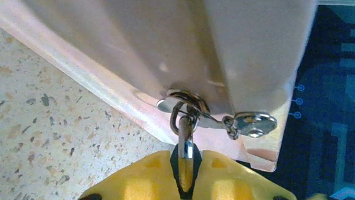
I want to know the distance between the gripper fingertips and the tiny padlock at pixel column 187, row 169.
1.9 centimetres
